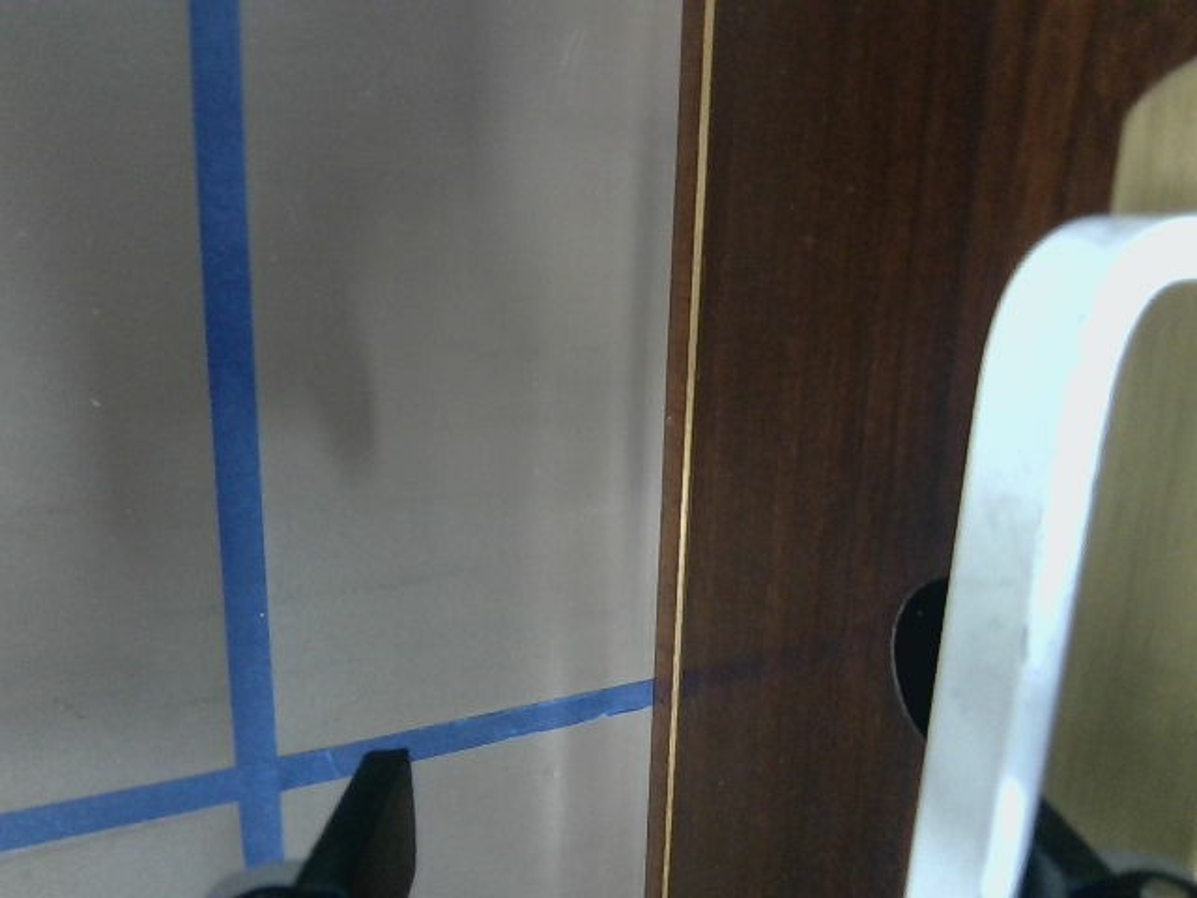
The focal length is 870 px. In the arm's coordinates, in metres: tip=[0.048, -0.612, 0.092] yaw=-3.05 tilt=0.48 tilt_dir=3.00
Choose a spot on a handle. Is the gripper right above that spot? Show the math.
Handle: pixel (1010, 560)
Spot straight below the gripper: (493, 590)
Offset right in the picture ≈ 0.016 m
Offset up in the picture ≈ 0.054 m
Picture right, in the arm's axes = (cos(yaw), sin(yaw)) = (cos(-3.05), sin(-3.05)) = (-0.996, -0.091)
Picture up, in the arm's axes = (-sin(yaw), cos(yaw)) = (0.091, -0.996)
Move = offset right * picture right + offset up * picture up = 0.016 * (-0.996, -0.091) + 0.054 * (0.091, -0.996) = (-0.011, -0.055) m
Target = tip + move = (0.048, -0.612) + (-0.011, -0.055) = (0.037, -0.667) m
Length of the move = sqrt((-0.011)^2 + (-0.055)^2) = 0.056 m
Lined up (within 0.02 m)? 0.056 >= 0.02, so no
